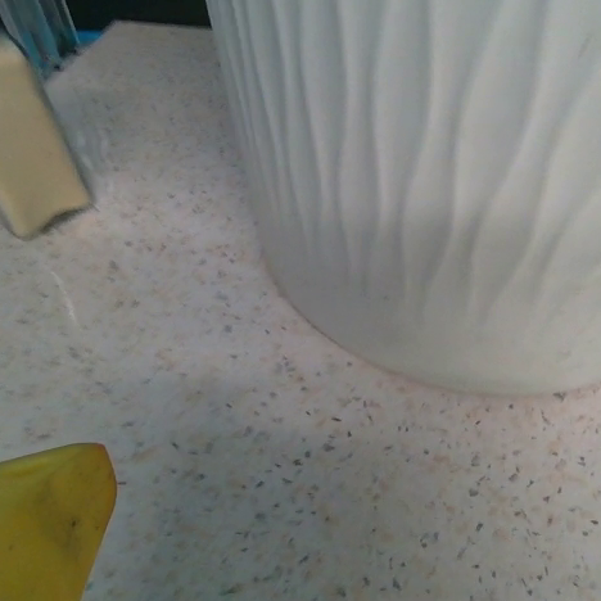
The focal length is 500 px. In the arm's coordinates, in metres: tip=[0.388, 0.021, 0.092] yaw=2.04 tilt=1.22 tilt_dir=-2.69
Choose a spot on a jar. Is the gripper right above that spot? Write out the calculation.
Jar: at (12, 132)
Spot straight below the gripper: (345, 583)
Gap right in the picture ≈ -0.150 m
Gap up in the picture ≈ 0.155 m
Picture right, in the arm's axes = (cos(yaw), sin(yaw)) = (cos(2.04), sin(2.04)) = (-0.452, 0.892)
Picture up, in the arm's axes = (-sin(yaw), cos(yaw)) = (-0.892, -0.452)
Move = gap right × picture right + gap up × picture up = -0.150 × (-0.452, 0.892) + 0.155 × (-0.892, -0.452) = (-0.070, -0.204) m
Target = tip + move = (0.388, 0.021) + (-0.070, -0.204) = (0.318, -0.183) m
Length of the move = √((-0.070)² + (-0.204)²) = 0.216 m
Lined up (within 0.02 m)? 0.216 ≥ 0.02, so no
